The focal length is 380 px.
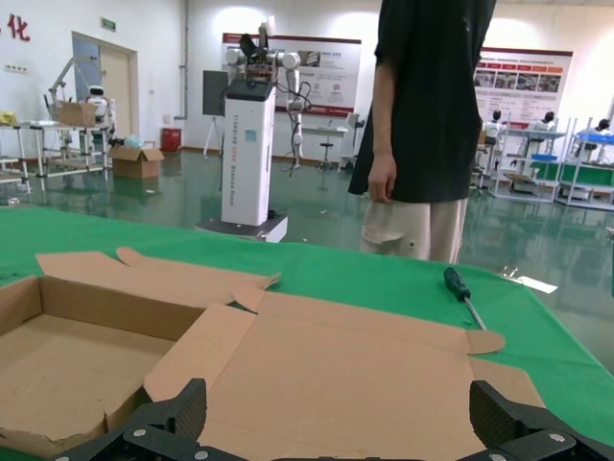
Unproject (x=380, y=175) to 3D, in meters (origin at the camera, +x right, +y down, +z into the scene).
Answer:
(0.185, -0.150, 0.980)

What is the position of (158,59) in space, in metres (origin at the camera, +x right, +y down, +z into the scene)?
(-2.649, -3.060, 6.571)

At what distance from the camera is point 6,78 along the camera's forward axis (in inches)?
180.44

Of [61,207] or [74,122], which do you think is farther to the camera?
[74,122]

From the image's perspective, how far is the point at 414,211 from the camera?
1024 millimetres

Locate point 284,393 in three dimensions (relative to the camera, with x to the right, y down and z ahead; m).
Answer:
(-0.021, 0.133, 0.312)

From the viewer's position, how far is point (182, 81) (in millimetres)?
7065

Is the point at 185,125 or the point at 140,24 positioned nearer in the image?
the point at 140,24

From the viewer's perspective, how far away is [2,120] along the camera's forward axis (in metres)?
3.546

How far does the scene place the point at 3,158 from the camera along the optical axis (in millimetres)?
3906

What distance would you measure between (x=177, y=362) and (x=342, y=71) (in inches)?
265.12

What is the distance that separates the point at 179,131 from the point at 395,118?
22.276ft

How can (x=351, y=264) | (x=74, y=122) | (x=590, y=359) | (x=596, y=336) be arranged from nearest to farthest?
(x=590, y=359) < (x=351, y=264) < (x=596, y=336) < (x=74, y=122)

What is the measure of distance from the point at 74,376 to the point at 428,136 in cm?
90.2

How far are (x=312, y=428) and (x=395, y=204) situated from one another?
0.814m

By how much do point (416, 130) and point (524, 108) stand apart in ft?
20.557

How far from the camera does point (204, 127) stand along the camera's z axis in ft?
22.980

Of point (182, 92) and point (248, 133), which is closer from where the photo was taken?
point (248, 133)

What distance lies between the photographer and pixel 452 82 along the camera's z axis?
37.85 inches

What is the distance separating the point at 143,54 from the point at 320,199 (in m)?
4.207

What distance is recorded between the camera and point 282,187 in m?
5.208

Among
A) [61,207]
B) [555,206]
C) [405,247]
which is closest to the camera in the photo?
[405,247]

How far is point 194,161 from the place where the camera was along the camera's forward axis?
255.50 inches
